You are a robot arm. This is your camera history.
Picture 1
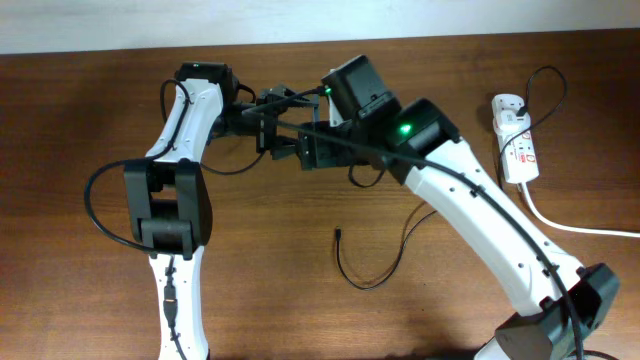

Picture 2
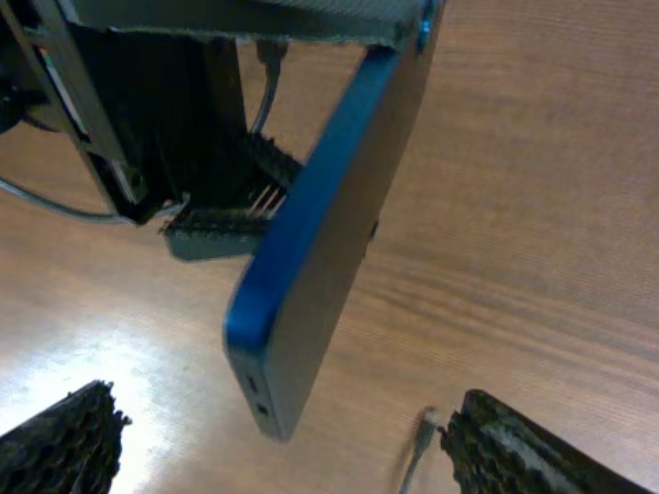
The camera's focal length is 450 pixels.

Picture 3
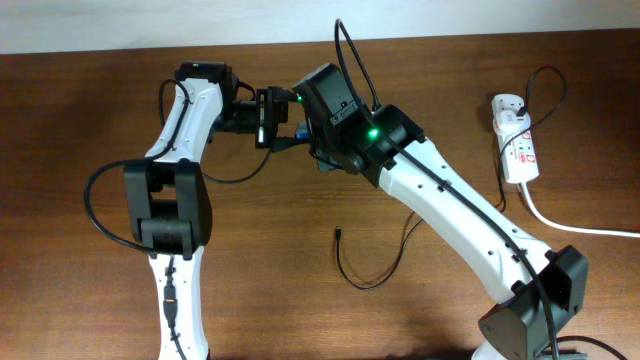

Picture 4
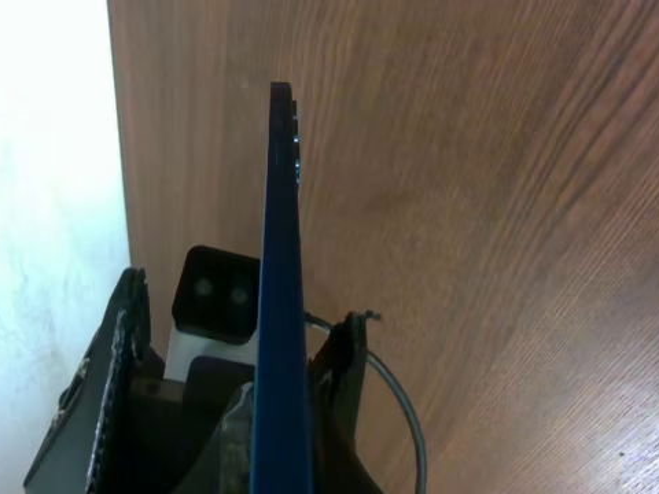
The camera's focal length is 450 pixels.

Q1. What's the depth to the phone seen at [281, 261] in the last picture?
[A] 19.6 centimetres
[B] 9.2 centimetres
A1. B

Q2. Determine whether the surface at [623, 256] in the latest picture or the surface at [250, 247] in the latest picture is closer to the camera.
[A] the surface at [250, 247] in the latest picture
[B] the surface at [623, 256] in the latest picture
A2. B

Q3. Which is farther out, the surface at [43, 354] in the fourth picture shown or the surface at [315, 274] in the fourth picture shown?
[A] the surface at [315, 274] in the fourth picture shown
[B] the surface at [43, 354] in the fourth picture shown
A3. B

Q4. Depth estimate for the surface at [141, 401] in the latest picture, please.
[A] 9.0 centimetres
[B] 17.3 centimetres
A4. B

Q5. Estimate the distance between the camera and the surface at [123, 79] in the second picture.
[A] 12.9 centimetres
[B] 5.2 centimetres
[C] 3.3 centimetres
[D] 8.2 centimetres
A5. A

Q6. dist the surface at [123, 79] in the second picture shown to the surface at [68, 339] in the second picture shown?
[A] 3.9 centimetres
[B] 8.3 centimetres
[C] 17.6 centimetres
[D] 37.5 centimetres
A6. D

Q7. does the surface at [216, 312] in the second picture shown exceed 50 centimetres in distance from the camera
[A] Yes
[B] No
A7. B

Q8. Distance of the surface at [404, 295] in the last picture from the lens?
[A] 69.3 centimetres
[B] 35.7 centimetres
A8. B

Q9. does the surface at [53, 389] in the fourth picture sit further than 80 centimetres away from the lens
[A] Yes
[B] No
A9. B

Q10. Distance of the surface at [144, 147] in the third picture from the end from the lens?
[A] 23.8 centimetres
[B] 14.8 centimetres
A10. B

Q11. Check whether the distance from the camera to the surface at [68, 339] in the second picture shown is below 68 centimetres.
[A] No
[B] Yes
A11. B

